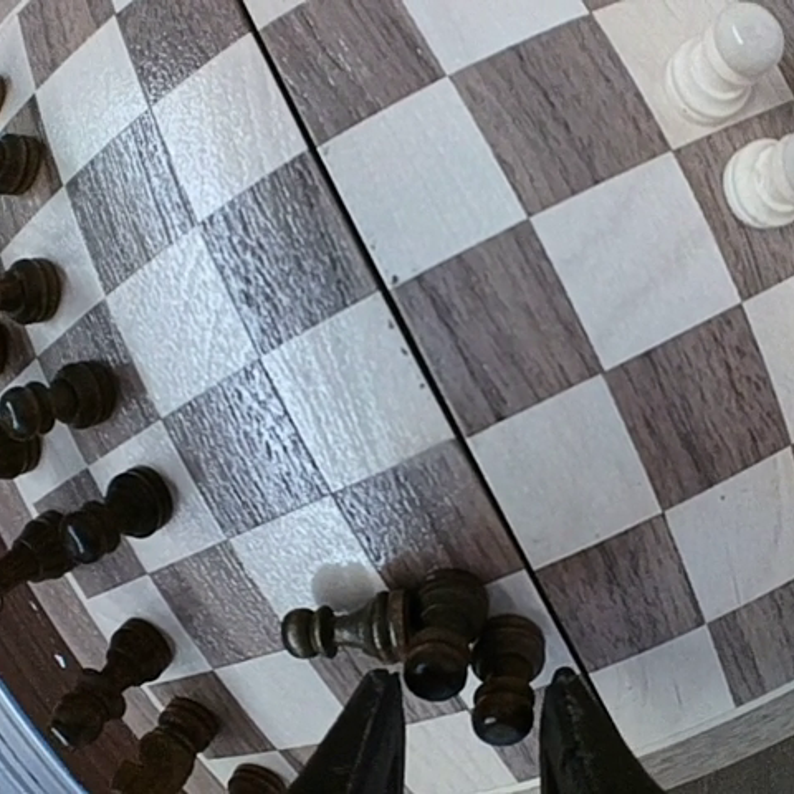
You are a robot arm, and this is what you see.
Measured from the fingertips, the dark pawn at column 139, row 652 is 9 centimeters away.
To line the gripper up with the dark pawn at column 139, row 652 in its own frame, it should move 8 centimeters to the left and 2 centimeters down.
